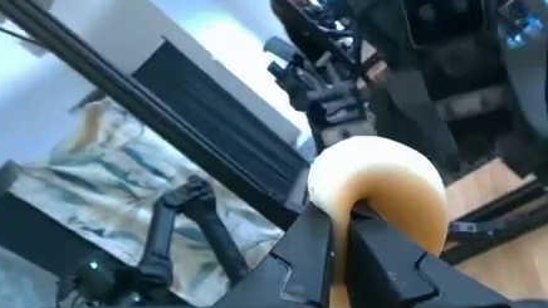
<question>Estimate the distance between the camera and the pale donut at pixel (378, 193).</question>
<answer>0.10 m</answer>
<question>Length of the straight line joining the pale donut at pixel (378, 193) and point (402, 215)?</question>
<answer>0.01 m</answer>
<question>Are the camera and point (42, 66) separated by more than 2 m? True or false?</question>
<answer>true</answer>
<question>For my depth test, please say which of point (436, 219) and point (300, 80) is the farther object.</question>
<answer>point (300, 80)</answer>
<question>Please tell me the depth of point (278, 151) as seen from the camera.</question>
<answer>3.90 m</answer>
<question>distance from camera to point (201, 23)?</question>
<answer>3.90 m</answer>
